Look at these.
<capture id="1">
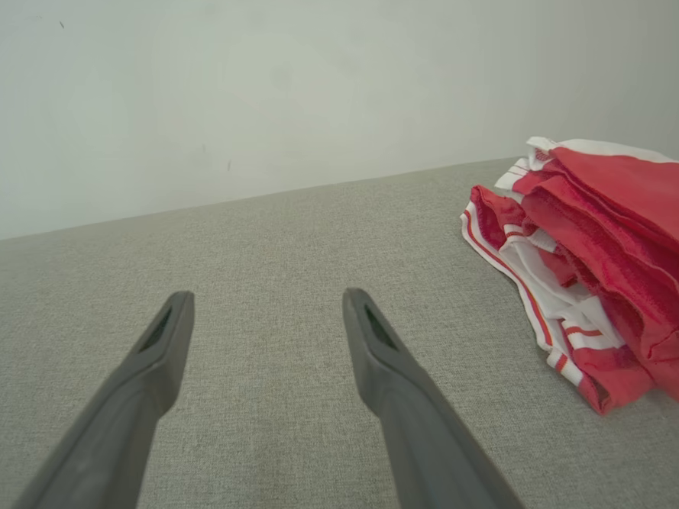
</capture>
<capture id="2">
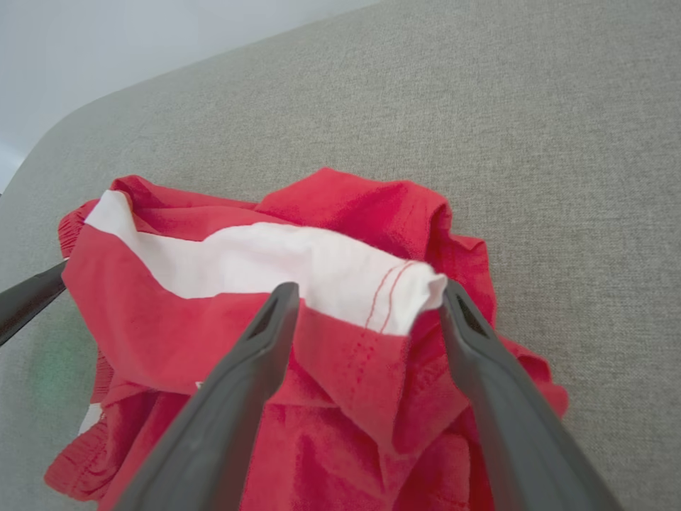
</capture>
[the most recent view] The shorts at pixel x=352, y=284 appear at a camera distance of 113mm.
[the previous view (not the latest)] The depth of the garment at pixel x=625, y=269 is 198mm.
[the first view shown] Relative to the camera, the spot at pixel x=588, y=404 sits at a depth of 198mm.
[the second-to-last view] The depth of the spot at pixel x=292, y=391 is 209mm.
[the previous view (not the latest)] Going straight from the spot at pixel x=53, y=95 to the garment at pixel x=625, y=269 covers 718mm.
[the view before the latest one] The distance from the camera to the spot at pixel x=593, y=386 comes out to 194mm.
